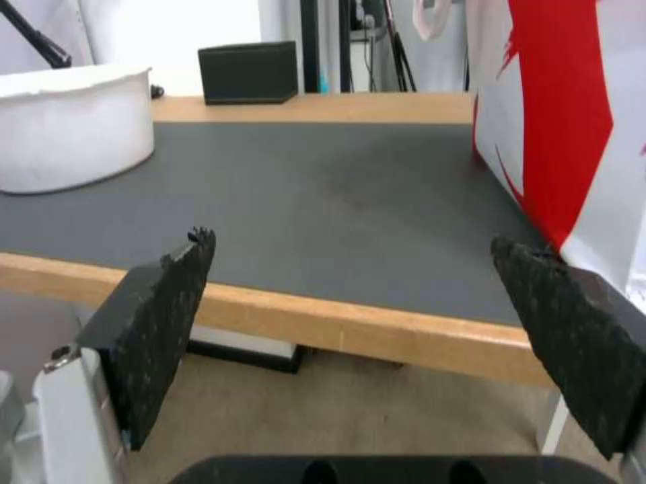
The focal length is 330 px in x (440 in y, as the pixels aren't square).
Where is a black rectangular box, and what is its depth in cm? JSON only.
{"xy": [249, 72], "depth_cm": 74.6}
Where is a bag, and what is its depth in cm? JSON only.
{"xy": [557, 68], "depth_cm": 18.9}
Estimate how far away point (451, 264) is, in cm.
26.5
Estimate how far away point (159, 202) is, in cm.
38.6
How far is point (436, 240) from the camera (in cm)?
29.2
